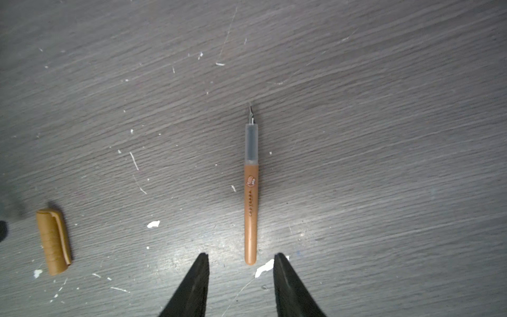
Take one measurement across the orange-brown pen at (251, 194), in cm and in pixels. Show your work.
Real span ≈ 12.2 cm
Opposite edges: (251, 106), (251, 265)
Span in pixels = 265 - 106 = 159 px
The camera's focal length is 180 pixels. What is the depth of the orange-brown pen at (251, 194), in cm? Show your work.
Depth = focal length × real span / span in pixels = 180 × 12.2 / 159 = 13.8 cm
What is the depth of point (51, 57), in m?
0.161
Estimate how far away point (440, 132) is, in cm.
13.5
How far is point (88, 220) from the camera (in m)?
0.170
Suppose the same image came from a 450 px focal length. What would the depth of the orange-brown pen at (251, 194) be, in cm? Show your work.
Depth = focal length × real span / span in pixels = 450 × 12.2 / 159 = 34.5 cm
